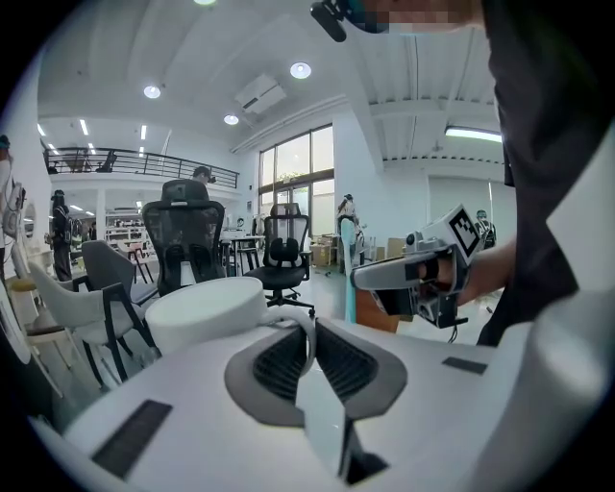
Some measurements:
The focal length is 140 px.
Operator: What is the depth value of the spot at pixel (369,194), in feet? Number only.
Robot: 10.8
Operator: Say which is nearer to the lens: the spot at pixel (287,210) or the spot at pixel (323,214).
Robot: spot at pixel (287,210)
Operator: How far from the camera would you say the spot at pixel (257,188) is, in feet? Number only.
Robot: 17.7
